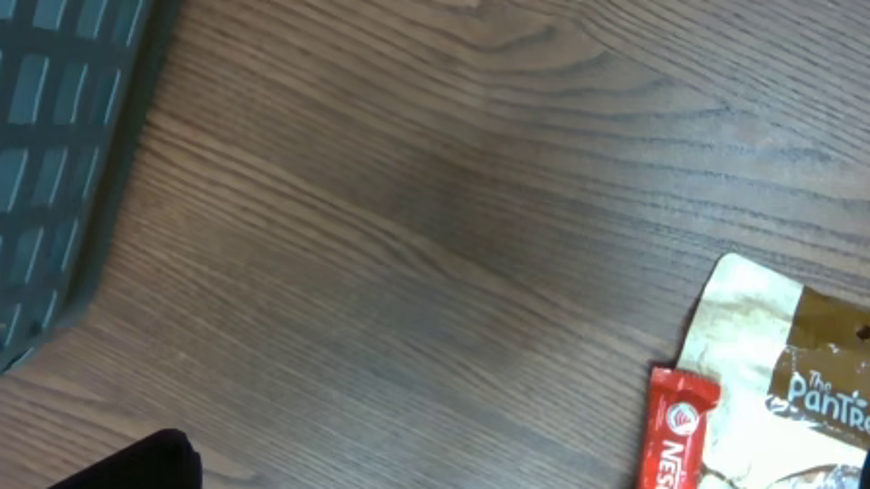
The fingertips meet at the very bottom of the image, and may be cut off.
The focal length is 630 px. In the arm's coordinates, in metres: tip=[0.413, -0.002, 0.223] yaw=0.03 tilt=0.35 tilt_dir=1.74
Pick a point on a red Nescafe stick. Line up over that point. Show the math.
Red Nescafe stick: at (682, 390)
Spot straight below the gripper: (544, 261)
Error right in the image ≈ 0.068 m
Error up in the image ≈ -0.060 m
Image right, in the arm's axes = (cos(yaw), sin(yaw)) = (cos(0.03), sin(0.03)) = (1.000, 0.030)
Image up, in the arm's axes = (-sin(yaw), cos(yaw)) = (-0.030, 1.000)
Move = error right · image right + error up · image up = 0.068 · (1.000, 0.030) + (-0.060) · (-0.030, 1.000) = (0.070, -0.058) m
Target = tip + move = (0.413, -0.002) + (0.070, -0.058) = (0.483, -0.060) m
Distance to move = √(0.070² + (-0.058)²) = 0.091 m
Lined up before the move (within 0.02 m)? 0.091 ≥ 0.02, so no
